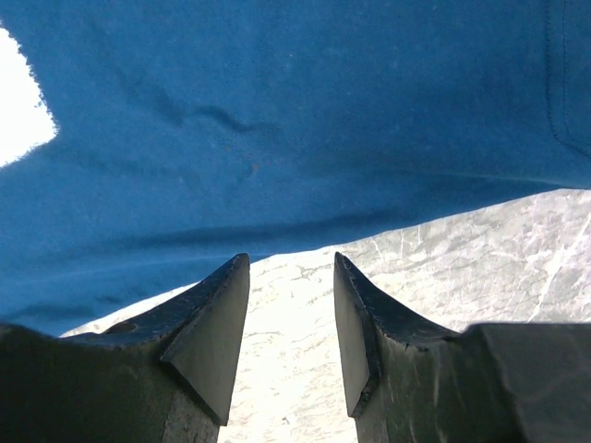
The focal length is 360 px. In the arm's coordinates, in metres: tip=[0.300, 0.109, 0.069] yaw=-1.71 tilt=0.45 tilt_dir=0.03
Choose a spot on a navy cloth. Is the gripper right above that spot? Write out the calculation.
Navy cloth: pixel (261, 128)
Where the gripper would land: (302, 209)
Error right in the image ~ -0.021 m
Error up in the image ~ 0.044 m
Image right, in the arm's axes = (cos(yaw), sin(yaw)) = (cos(-1.71), sin(-1.71)) = (-0.139, -0.990)
Image up, in the arm's axes = (-sin(yaw), cos(yaw)) = (0.990, -0.139)
Move = error right * image right + error up * image up = -0.021 * (-0.139, -0.990) + 0.044 * (0.990, -0.139) = (0.046, 0.015) m
Goal = tip + move = (0.300, 0.109) + (0.046, 0.015) = (0.346, 0.124) m
Distance to move = sqrt(0.046**2 + 0.015**2) = 0.048 m
Lined up (within 0.02 m)? 0.048 >= 0.02, so no
